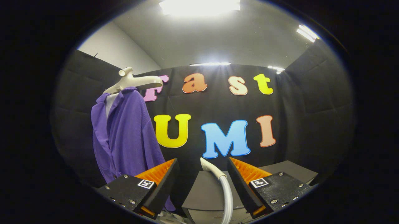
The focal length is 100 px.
1. Tell which is farther away: pixel (x=196, y=56) or pixel (x=177, y=136).
A: pixel (x=196, y=56) B: pixel (x=177, y=136)
A
2. Given pixel (x=249, y=159) and pixel (x=151, y=62), return the one farther from the camera.
A: pixel (x=249, y=159) B: pixel (x=151, y=62)
B
3. Estimate how far from the lens pixel (x=149, y=61) is.
A: 15.6 feet B: 10.2 feet C: 6.7 feet
C
4. What's the z-distance of pixel (x=174, y=62) from the camera?
A: 8.1 feet B: 16.5 feet
A
